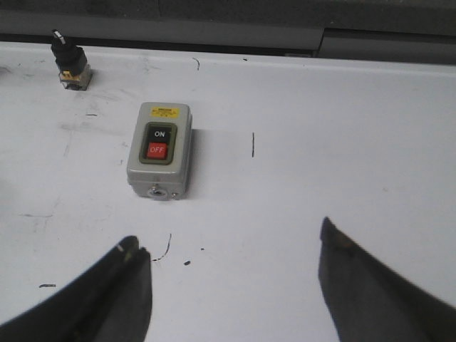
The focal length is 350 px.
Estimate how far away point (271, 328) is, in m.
0.313
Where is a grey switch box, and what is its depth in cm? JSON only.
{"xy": [157, 167], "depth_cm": 34.5}
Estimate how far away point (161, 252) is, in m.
0.349
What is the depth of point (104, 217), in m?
0.369
